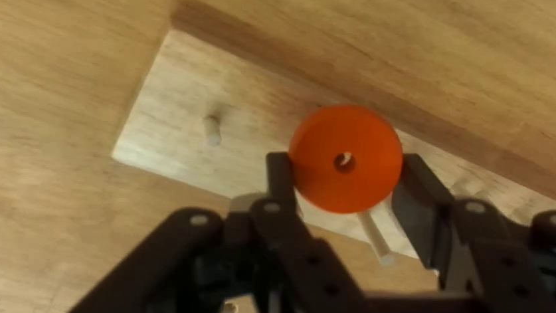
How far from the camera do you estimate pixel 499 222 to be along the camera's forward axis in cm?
12.4

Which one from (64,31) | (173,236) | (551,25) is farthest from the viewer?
(551,25)

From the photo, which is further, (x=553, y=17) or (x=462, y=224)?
(x=553, y=17)

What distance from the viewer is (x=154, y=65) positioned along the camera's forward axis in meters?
0.164

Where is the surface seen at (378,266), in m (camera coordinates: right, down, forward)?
(0.051, 0.056, 0.255)

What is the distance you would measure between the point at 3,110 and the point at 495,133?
0.658 ft

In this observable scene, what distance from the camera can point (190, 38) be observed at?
0.535ft

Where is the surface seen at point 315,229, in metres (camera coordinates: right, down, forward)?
(0.017, 0.034, 0.229)

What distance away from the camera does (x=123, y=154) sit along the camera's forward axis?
0.181 m

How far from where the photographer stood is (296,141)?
0.513 ft

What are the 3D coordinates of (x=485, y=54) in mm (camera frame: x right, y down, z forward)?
(83, -41, 198)

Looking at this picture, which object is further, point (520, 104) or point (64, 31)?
point (520, 104)

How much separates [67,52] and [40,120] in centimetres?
2.9

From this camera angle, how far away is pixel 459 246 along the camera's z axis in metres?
0.112

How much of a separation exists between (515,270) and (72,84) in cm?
14.4

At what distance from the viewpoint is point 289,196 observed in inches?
5.28

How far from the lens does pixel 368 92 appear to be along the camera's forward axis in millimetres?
195

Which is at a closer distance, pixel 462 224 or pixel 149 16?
pixel 462 224

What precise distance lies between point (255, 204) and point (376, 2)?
0.092 meters

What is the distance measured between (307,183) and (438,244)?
1.69 inches

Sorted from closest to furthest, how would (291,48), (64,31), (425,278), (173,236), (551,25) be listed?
(173,236) → (64,31) → (291,48) → (551,25) → (425,278)

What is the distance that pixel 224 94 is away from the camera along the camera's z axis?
0.579ft

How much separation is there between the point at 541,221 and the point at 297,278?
0.068 metres
